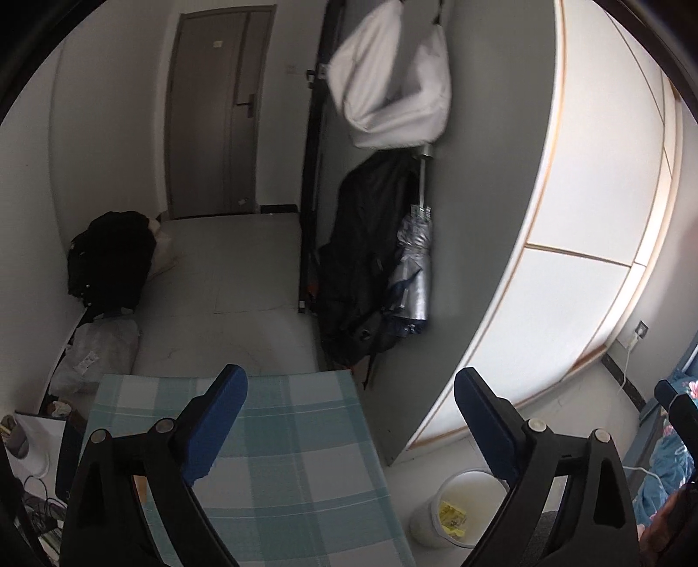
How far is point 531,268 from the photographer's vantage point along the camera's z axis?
12.80 inches

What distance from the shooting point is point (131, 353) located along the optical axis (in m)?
0.766

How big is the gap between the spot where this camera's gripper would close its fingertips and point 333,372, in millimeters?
306

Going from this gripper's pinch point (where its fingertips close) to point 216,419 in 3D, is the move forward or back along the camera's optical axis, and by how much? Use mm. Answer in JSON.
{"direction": "back", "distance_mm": 52}

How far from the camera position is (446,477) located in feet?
2.074

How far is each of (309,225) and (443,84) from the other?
2.345 feet

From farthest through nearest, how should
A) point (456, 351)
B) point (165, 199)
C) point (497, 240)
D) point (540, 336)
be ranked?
point (165, 199)
point (540, 336)
point (456, 351)
point (497, 240)

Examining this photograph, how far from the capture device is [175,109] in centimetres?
147.5

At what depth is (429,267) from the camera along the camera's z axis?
1.479 feet

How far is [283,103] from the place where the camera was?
1.757 metres

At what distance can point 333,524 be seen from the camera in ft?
0.748

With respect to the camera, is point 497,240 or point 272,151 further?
point 272,151

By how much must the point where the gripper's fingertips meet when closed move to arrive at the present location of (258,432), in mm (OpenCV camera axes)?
(-121, 148, 187)

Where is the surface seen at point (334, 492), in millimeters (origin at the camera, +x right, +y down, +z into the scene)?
(-16, 237, 264)

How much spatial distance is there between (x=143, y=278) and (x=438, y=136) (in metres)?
1.161

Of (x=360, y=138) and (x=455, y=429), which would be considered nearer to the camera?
(x=360, y=138)

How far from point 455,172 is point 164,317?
49.28 inches

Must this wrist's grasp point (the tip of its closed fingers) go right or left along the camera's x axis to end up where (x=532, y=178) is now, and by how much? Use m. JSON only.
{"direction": "right", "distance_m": 0.216}

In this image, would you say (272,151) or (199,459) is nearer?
(199,459)

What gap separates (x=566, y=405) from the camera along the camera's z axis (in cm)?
86.0

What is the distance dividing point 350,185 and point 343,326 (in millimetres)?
271

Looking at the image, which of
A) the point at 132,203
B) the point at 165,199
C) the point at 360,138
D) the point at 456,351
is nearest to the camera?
the point at 360,138

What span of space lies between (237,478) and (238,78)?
2.486m

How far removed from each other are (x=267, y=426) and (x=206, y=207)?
2.343 metres

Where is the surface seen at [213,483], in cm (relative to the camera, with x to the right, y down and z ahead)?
(-16.6, 23.1, 24.3)

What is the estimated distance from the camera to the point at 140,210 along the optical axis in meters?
1.528

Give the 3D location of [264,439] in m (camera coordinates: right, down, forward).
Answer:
(-0.112, 0.190, 0.311)
